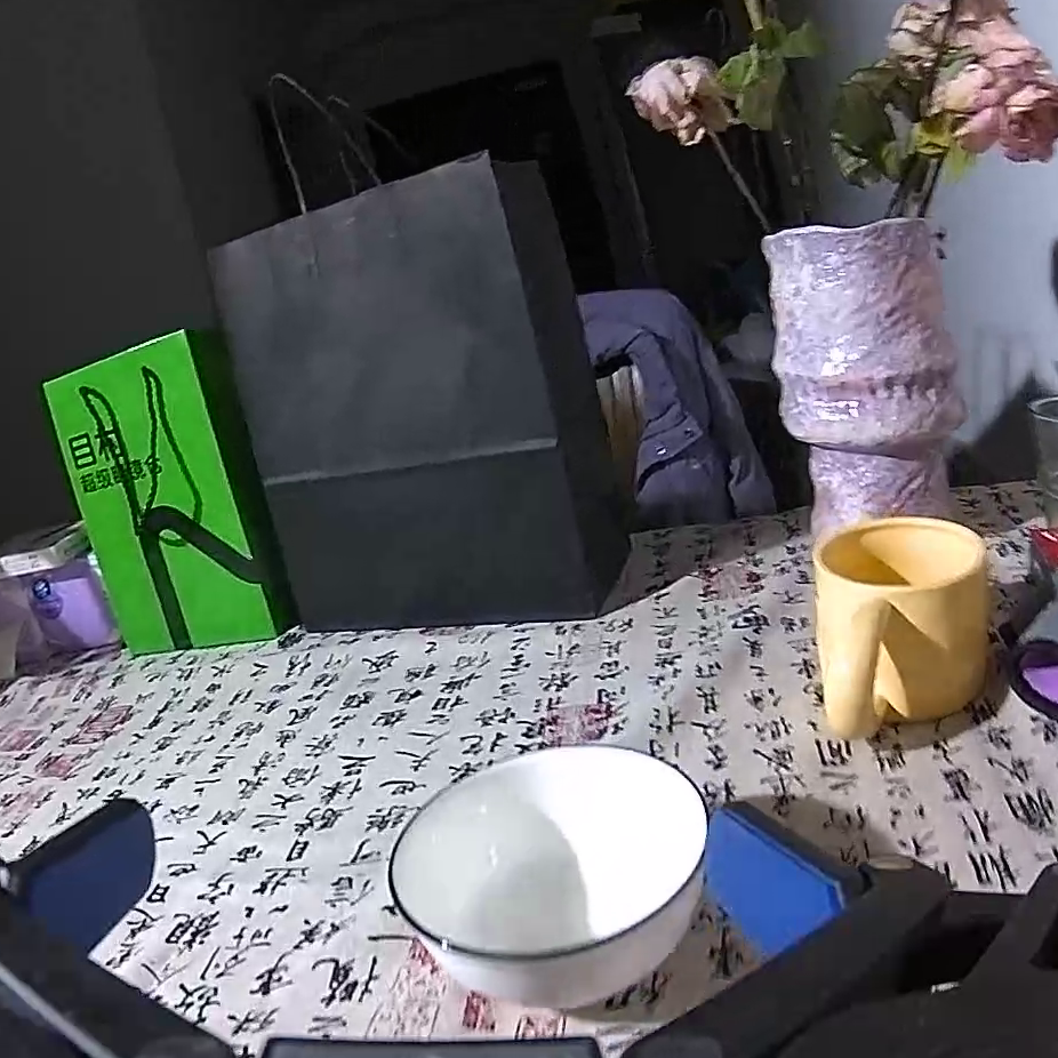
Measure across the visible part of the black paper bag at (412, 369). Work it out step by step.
Physical size ~ 32.5 cm
Endpoints: (366, 191), (478, 623)
Size in pixels = sqrt((478 - 366)**2 + (623 - 191)**2) = 446 px
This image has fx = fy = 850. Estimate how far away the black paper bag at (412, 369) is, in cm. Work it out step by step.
Depth = focal length * physical size / size in pixels = 850 * 32.5 / 446 = 61.9 cm
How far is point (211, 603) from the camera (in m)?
0.73
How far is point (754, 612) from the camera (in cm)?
52.6
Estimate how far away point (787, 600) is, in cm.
53.9
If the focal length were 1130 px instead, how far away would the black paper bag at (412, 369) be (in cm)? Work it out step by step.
Depth = focal length * physical size / size in pixels = 1130 * 32.5 / 446 = 82.3 cm
